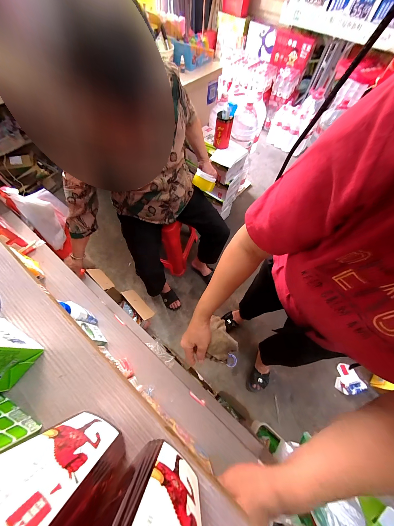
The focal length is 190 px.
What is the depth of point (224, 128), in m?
0.978
